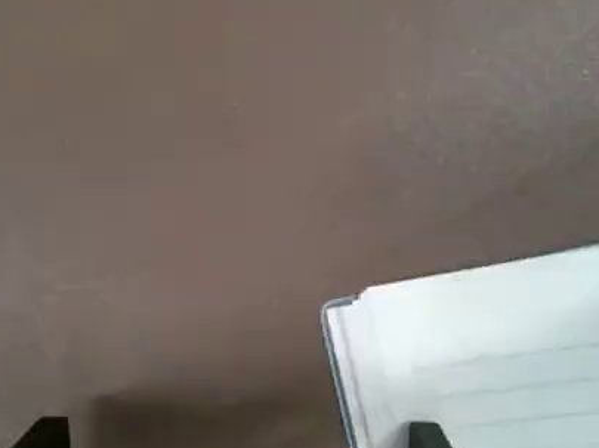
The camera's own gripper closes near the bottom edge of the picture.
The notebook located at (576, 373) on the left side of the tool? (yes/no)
No.

